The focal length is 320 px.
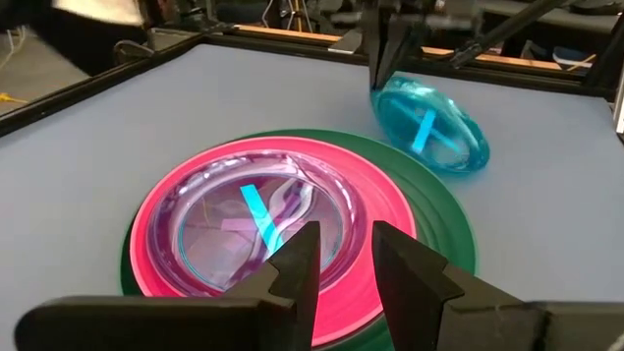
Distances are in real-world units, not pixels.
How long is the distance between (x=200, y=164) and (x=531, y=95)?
1.656 ft

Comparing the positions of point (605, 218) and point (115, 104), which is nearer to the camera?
point (605, 218)

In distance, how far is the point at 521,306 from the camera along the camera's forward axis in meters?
0.039

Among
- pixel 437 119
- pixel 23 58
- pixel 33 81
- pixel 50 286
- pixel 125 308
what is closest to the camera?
pixel 125 308

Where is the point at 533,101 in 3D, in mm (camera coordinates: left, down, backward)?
(-334, -111, -473)

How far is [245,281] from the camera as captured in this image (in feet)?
0.209

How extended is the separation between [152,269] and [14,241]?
17.4 centimetres

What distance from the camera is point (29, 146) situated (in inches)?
14.83

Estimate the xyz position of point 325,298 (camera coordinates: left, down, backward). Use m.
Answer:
(-0.008, 0.069, -0.177)

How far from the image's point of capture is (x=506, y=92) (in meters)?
0.497

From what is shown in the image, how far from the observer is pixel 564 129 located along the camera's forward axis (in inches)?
16.27

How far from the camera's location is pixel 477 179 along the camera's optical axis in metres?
0.333

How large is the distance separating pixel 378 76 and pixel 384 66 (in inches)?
0.47

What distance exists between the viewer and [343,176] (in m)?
0.259

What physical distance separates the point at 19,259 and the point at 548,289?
41.0 cm

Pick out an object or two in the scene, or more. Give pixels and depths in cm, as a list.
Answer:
- plate [430, 127]: 33.3 cm

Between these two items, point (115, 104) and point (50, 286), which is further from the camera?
point (115, 104)

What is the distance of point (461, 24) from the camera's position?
1.023 ft
